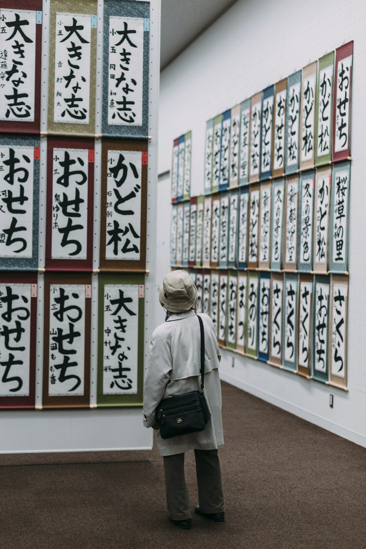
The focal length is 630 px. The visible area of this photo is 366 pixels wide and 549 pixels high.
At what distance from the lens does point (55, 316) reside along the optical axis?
14.9 feet

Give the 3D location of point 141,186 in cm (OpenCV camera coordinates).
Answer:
(-30, -64, 461)

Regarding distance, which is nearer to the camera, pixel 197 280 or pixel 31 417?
pixel 31 417

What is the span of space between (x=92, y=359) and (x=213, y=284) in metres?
4.34

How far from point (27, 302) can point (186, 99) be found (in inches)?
257

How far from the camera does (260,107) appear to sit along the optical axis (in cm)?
727

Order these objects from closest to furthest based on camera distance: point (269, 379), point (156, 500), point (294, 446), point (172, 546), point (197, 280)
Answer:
point (172, 546)
point (156, 500)
point (294, 446)
point (269, 379)
point (197, 280)

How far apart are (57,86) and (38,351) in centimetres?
188

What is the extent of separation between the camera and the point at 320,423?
19.2 ft

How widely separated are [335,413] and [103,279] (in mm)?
2490

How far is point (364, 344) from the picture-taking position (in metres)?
5.23

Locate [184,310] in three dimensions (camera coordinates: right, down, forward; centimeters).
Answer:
(1, 20, 350)

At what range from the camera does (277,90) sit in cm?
682

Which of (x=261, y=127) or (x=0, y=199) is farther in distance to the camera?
(x=261, y=127)

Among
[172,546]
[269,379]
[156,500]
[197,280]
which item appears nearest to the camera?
[172,546]

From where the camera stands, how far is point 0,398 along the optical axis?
447 cm

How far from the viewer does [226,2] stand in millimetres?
8227

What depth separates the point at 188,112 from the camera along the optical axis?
10078 mm

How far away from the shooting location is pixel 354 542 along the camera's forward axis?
10.8 ft

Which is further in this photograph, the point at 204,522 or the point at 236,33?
the point at 236,33

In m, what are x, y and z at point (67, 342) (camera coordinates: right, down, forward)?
(-0.83, 0.48, 4.54)

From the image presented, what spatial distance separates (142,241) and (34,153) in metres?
0.98

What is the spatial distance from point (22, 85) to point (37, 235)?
1.06 meters
